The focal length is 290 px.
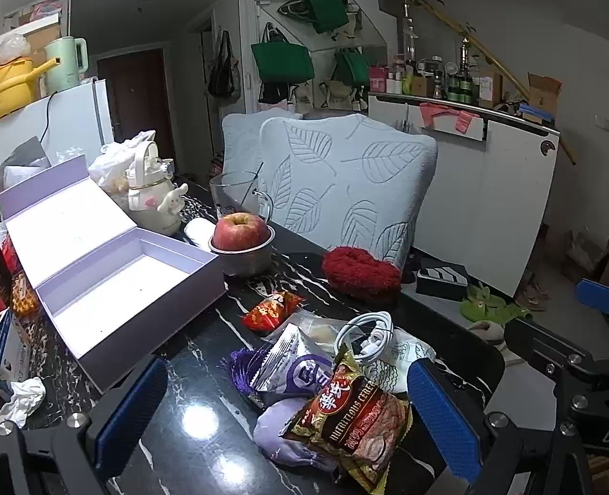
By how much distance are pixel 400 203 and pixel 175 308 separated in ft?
1.28

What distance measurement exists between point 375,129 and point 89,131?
1.02 m

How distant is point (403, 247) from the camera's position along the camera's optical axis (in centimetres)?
49.9

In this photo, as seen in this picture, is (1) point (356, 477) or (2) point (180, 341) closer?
(1) point (356, 477)

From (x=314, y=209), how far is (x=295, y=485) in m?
0.52

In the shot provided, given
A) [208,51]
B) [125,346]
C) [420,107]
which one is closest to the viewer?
[125,346]

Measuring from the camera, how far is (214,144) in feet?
9.81

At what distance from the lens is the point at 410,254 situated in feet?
5.79

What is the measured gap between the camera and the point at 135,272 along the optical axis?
425 millimetres

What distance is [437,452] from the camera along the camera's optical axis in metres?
0.19

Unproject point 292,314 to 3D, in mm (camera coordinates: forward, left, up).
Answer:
(300, 12, -70)

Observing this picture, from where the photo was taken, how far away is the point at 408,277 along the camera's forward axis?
1.60m

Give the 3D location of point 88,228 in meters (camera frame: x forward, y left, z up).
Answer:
(0.408, 0.376, 0.042)

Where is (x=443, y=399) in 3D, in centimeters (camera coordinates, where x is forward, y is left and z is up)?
(7.7, -4.6, -4.7)

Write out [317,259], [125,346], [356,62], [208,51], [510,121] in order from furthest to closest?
[208,51] → [356,62] → [510,121] → [317,259] → [125,346]

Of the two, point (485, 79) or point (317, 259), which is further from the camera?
point (485, 79)

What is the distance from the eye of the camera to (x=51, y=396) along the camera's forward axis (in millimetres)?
207

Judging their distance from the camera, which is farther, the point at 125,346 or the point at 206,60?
the point at 206,60

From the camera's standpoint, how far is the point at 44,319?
1.043 ft

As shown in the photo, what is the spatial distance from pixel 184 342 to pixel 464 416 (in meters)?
0.31

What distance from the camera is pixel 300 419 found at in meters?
0.16

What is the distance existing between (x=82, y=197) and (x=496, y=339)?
160.5cm

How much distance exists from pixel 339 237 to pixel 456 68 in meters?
1.60
